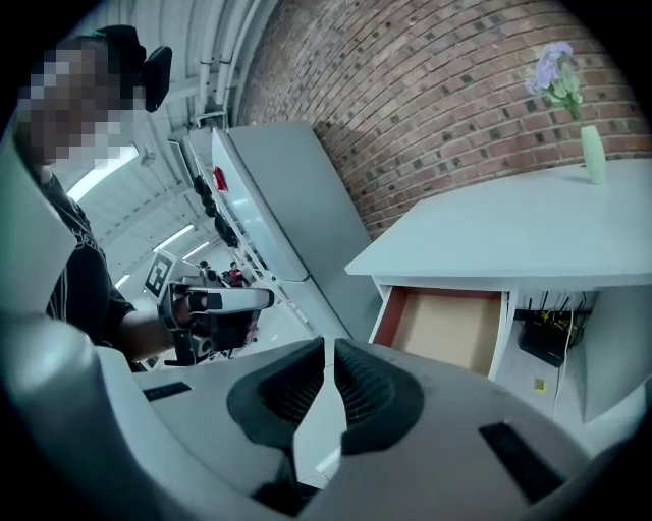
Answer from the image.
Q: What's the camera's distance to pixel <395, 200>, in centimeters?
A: Looks like 82.3cm.
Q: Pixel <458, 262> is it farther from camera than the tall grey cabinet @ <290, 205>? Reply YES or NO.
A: NO
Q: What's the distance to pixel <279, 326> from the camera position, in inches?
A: 72.0in from the camera.
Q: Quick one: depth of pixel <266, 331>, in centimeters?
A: I'd estimate 184.5cm.
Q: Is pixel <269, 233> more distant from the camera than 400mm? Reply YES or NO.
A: YES
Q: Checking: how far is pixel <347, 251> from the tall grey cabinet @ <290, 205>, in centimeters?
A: That's roughly 42.2cm.
